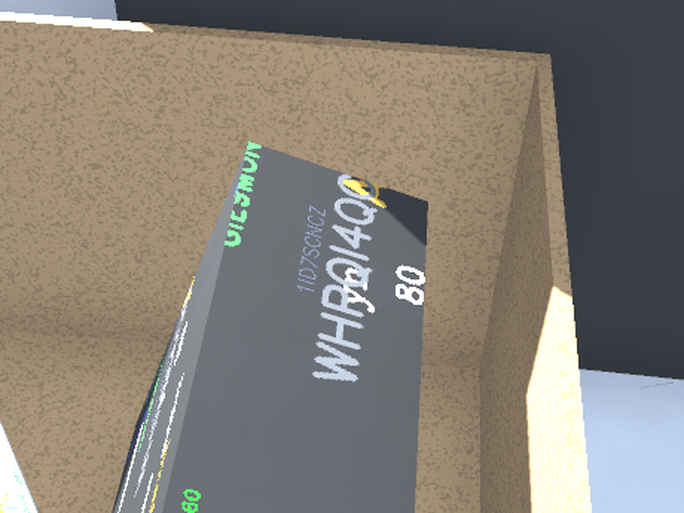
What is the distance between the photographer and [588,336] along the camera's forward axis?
470 millimetres

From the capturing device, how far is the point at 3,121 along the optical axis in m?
0.402

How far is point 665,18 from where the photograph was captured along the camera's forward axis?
1.159ft

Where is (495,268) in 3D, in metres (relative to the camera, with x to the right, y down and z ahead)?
(0.063, 0.005, 0.435)

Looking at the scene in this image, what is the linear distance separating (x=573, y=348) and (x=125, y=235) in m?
0.224

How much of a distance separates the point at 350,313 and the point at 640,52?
150mm

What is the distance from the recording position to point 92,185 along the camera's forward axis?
1.381 ft

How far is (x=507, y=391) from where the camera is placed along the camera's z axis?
14.62 inches

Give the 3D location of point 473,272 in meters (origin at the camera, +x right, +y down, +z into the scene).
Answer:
(0.054, 0.007, 0.437)

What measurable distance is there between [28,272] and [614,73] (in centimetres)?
25.5

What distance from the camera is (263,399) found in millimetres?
264

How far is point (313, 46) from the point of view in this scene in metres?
0.366

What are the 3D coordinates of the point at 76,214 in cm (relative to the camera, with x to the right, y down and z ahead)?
(-10.6, -1.7, 43.3)

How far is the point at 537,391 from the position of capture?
303mm

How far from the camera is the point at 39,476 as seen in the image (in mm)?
437

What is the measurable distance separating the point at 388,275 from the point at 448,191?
108mm
